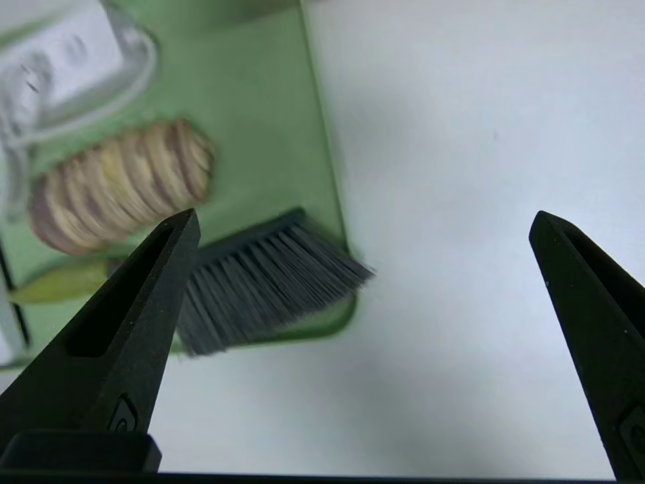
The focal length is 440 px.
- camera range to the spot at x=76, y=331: 3.1 inches
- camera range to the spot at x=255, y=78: 11.9 inches
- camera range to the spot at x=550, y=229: 4.2 inches
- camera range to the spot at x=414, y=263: 11.9 inches
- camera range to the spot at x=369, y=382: 12.8 inches
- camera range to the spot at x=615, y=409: 3.1 inches
